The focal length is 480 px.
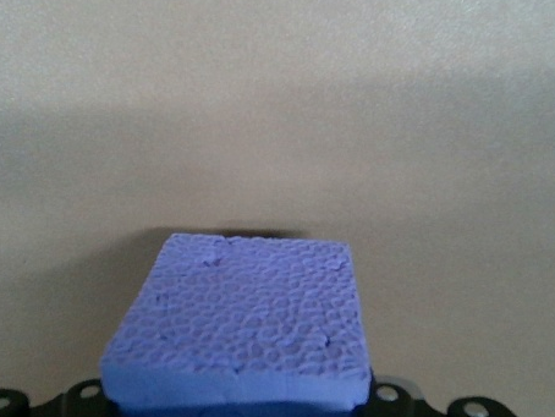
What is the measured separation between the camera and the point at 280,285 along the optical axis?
0.136 meters

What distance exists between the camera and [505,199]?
185 millimetres

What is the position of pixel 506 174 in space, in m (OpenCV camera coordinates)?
(0.089, -0.013, 0.182)

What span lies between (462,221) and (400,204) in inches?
1.07

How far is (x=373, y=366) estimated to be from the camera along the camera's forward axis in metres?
0.200

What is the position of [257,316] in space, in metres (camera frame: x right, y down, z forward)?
(-0.005, 0.027, 0.123)

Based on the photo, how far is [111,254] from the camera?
0.577 feet

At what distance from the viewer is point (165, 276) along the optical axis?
137 mm

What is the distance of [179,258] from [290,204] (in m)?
0.049

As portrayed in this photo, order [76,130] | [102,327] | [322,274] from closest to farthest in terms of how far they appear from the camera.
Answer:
[322,274], [76,130], [102,327]

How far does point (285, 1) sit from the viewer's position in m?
0.158

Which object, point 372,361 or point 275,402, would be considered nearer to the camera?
point 275,402

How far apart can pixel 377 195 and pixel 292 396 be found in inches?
3.64

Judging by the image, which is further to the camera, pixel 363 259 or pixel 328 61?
pixel 363 259

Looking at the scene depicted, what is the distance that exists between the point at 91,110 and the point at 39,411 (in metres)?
0.094

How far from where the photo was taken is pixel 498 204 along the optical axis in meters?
0.185

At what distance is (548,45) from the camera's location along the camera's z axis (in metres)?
0.171
